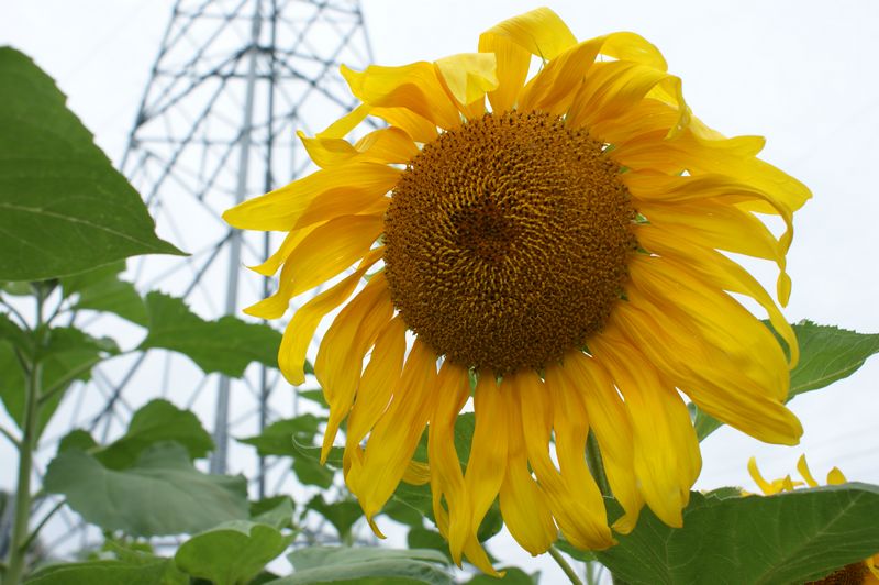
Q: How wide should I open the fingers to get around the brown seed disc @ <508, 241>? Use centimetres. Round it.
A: 13
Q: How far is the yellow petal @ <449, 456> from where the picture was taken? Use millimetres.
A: 670
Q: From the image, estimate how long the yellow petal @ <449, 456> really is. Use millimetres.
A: 105
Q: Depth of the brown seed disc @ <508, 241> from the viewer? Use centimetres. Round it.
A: 67
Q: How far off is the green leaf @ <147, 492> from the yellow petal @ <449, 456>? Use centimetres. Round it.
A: 41
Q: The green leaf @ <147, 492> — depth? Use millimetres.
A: 1000
